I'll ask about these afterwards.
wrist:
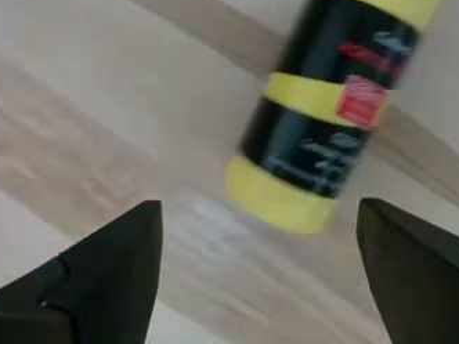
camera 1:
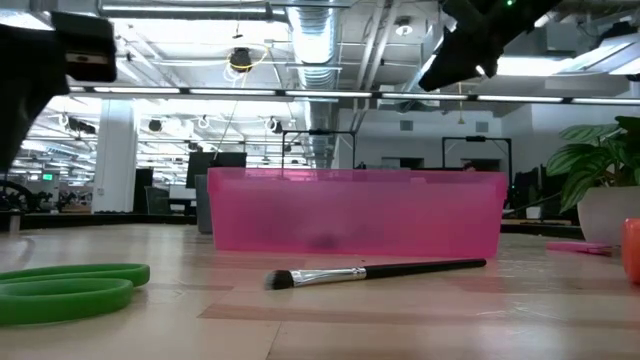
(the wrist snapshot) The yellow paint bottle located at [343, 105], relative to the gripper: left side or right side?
Right.
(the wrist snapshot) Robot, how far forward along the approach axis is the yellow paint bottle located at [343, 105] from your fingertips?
0.7 in.
